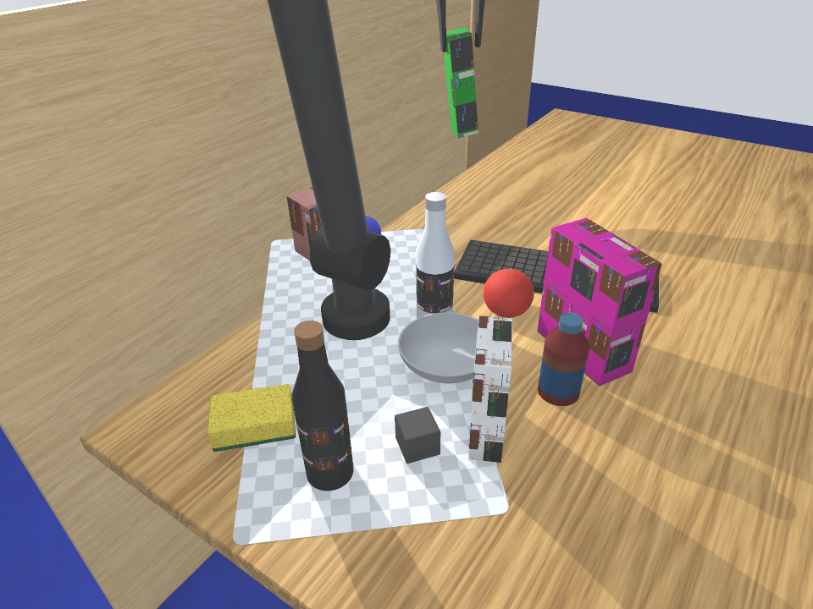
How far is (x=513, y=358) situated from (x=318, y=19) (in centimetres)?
54.7

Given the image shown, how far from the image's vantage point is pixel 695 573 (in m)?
0.637

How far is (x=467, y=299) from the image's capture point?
105.5cm

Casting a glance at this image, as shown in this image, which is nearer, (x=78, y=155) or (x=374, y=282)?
(x=374, y=282)

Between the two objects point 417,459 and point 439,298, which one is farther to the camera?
point 439,298

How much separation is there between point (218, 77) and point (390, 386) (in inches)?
29.32

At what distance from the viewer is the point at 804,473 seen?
739 millimetres

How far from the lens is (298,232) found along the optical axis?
3.780 feet

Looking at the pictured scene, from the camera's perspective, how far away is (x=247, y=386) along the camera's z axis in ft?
2.906

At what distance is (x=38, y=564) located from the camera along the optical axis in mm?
1666

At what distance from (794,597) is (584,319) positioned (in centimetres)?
39.7

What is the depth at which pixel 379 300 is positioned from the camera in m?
0.995

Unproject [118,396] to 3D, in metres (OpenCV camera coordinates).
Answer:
(-0.601, 0.191, 1.239)

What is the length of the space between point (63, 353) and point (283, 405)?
0.565 m

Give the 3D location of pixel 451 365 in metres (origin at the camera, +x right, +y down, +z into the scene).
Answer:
(0.069, 0.094, 0.906)

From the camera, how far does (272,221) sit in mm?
1450

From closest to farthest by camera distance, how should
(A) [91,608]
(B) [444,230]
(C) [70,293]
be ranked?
1. (B) [444,230]
2. (C) [70,293]
3. (A) [91,608]

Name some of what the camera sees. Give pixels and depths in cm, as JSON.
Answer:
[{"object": "bottle", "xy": [564, 362], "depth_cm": 79.3}, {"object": "box", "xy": [599, 293], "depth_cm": 80.9}]
